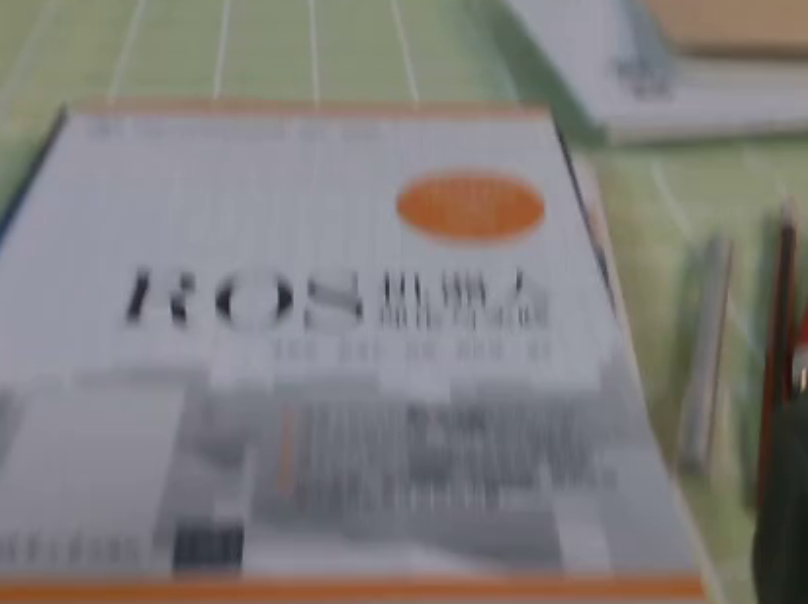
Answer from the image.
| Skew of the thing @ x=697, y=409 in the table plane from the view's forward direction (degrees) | 16 degrees |
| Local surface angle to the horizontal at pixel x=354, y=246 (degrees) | 1 degree |
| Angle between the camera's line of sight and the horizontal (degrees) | 34 degrees |
